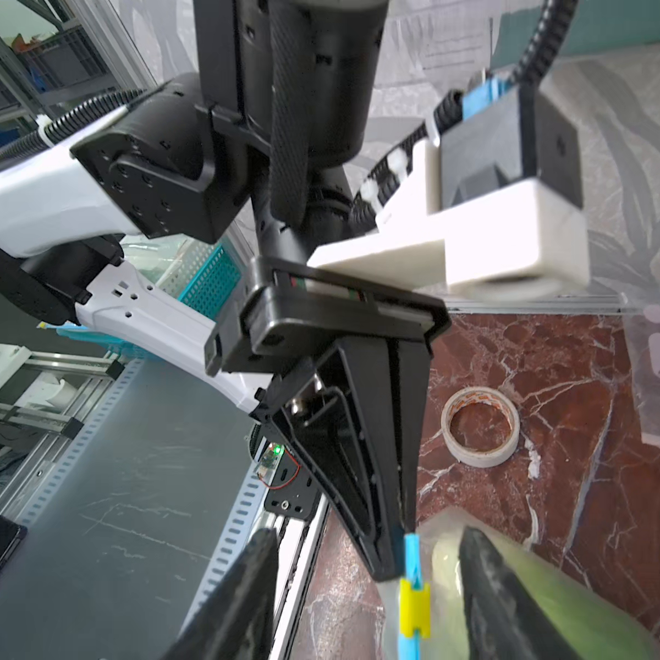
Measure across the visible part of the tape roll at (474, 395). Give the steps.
Actual size ≈ 9.7 cm
Edge pixels: (480, 386), (480, 467)
Size in pixels = 467 − 386 = 81 px
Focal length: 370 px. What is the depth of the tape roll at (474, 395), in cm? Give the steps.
Distance from the camera = focal length × actual size ÷ size in pixels = 370 × 9.7 ÷ 81 = 44.3 cm
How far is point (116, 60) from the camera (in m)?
0.52
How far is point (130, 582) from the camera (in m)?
0.48
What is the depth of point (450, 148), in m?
0.10
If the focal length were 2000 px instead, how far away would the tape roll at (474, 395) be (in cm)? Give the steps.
Distance from the camera = focal length × actual size ÷ size in pixels = 2000 × 9.7 ÷ 81 = 239.5 cm
